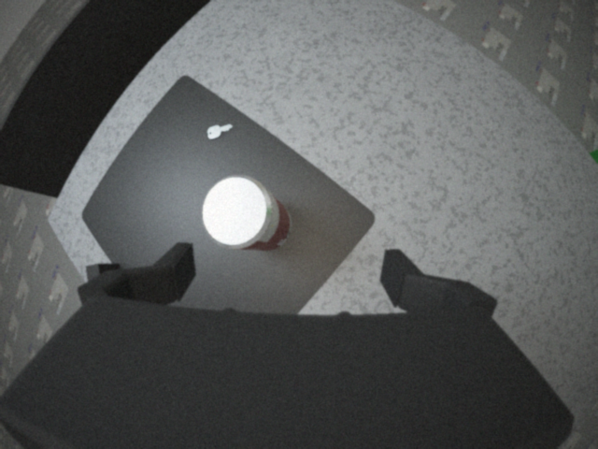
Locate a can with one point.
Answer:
(245, 215)

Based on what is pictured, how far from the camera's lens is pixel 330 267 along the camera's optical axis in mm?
344

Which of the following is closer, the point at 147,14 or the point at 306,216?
the point at 306,216

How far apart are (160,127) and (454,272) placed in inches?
18.96

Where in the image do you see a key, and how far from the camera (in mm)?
(218, 131), 379 mm

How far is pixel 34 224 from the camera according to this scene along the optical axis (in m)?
1.224

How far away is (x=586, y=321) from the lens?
27.8cm

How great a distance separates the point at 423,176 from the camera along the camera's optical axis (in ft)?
1.121

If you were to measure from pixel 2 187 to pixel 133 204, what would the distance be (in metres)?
2.315

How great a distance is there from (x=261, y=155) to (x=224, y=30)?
26.6cm

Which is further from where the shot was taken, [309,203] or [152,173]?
[152,173]

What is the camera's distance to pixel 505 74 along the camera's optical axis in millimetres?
339

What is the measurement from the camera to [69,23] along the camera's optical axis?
0.301m

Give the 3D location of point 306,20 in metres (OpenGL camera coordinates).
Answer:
(0.013, 0.343, -0.389)

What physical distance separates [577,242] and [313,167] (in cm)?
44.7

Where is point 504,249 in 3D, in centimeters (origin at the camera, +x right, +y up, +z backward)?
(28.2, -3.4, -31.7)

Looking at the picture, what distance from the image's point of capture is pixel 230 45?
40.1 cm

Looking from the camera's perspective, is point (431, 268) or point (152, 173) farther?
point (152, 173)

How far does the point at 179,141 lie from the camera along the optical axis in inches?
15.35
